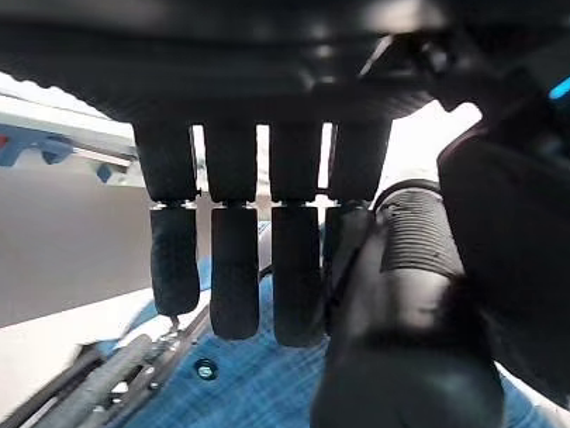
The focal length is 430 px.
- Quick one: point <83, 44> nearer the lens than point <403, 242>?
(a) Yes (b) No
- a
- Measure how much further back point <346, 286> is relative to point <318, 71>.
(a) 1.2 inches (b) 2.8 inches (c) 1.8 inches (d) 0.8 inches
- a
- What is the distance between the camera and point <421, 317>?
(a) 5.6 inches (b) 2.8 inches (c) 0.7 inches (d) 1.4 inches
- b
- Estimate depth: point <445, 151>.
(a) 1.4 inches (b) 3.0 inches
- b
